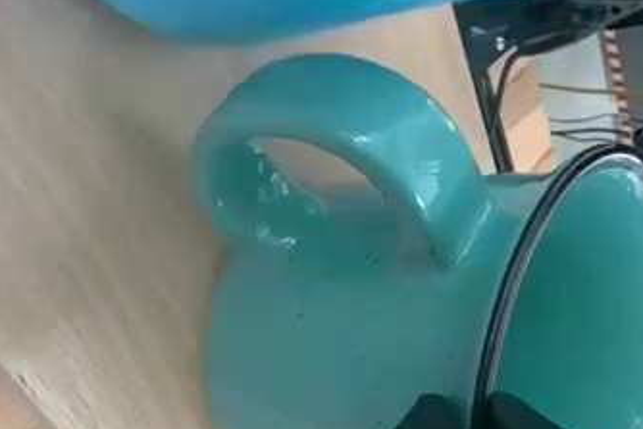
To tow the teal mug at (466,285) closer to the centre of the photo, which side of it should the rope be tied to, right or left? Return JSON.
Answer: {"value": "left"}
Taking image rows numbered from the top, is the row of the handle minus the row of the blue mug at (228,0) negative or positive? Return JSON.
Answer: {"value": "positive"}
For a grab at the centre of this view, which way would the grab be too far relative to the teal mug at (466,285), right or left? Return JSON.
Answer: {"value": "left"}
A speaker who always confuses left and right asks for 'the left one' of the blue mug at (228,0) and the handle in this picture. Which do they actually want, the blue mug at (228,0) or the handle? Return JSON.
Answer: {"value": "the handle"}
If I tell a helper to swap the handle with the blue mug at (228,0), in which direction would they carry the handle across the image, right or left? Return JSON.
Answer: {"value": "left"}
